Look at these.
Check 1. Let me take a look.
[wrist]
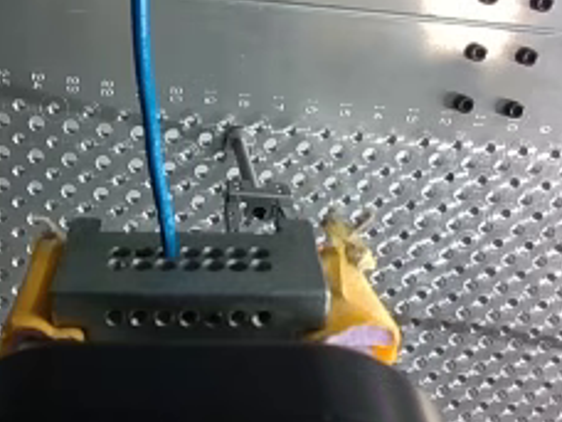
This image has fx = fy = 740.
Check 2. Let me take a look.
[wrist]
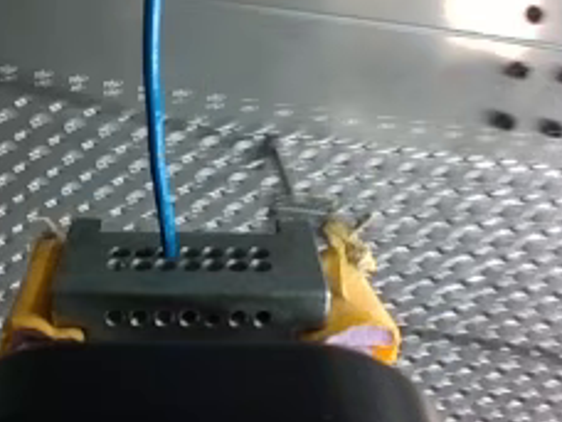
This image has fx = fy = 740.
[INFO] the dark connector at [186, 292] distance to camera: 11 cm
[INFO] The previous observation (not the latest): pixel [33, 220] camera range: 44 cm
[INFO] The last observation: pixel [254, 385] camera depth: 8 cm
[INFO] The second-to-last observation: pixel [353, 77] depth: 44 cm
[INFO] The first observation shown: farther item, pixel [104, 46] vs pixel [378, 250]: pixel [378, 250]
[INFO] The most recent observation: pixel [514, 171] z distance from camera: 46 cm
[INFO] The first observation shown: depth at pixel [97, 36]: 41 cm
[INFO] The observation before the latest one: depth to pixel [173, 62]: 42 cm
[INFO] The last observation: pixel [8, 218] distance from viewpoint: 44 cm
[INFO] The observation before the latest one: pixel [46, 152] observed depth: 43 cm
